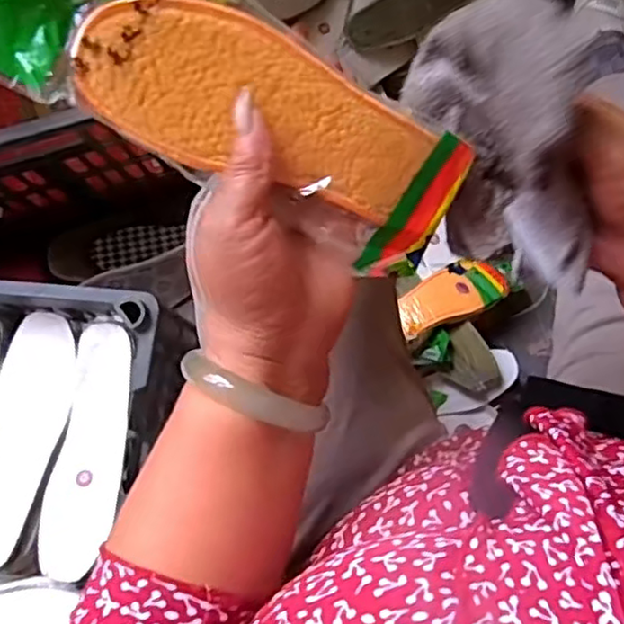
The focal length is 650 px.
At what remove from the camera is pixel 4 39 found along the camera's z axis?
0.283 meters

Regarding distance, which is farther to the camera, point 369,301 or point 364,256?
point 369,301

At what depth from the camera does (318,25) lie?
89.1cm

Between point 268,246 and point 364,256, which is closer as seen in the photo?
point 268,246

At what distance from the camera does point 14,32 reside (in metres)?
0.282

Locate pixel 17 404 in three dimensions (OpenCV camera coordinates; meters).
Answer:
(-0.270, 0.085, 0.644)

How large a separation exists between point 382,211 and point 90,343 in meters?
0.394

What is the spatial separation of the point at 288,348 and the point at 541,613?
0.152m

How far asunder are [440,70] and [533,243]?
0.326 ft

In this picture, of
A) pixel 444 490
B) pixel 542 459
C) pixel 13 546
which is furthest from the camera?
pixel 13 546

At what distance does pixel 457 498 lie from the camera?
1.007 ft

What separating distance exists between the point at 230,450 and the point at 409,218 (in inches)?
5.47

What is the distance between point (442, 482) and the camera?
31.8 centimetres

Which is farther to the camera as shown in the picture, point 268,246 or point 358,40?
point 358,40

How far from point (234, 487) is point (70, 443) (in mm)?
369

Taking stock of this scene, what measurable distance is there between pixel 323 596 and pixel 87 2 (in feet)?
0.839

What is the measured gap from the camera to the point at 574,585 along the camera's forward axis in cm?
21.9

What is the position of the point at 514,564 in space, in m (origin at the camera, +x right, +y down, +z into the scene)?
(0.074, 0.092, 0.231)

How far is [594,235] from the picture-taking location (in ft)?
1.009

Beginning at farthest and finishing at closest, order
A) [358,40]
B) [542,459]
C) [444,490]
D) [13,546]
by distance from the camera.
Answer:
[358,40] > [13,546] > [444,490] > [542,459]

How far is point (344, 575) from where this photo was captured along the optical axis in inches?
9.96

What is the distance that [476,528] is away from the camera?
252mm

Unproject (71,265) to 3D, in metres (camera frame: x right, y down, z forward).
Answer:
(-0.296, -0.058, 0.854)
